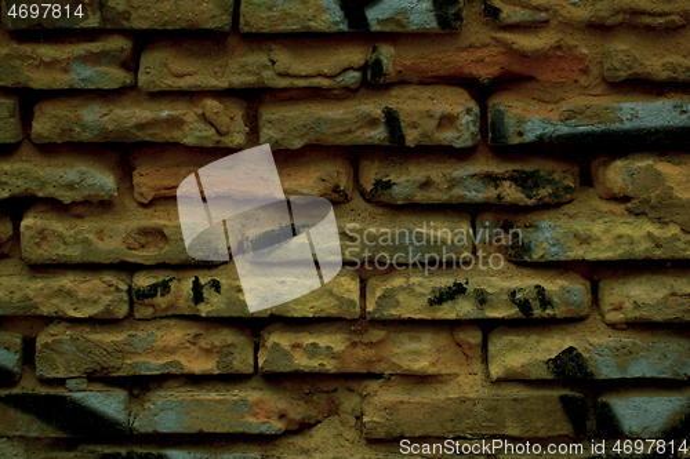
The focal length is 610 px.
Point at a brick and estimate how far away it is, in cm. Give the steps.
Position in the image: (251, 64)
Edge pixels: (141, 66), (365, 61)
Size in the image = √((365 - 141)² + (66 - 61)²) = 224 px
Physical size ≈ 23.0 cm
Distance from the camera = focal length · physical size / size in the image = 610 · 23.0 / 224 = 62.6 cm
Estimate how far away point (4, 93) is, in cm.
64.2
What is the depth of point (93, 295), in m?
0.65
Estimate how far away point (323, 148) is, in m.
0.65
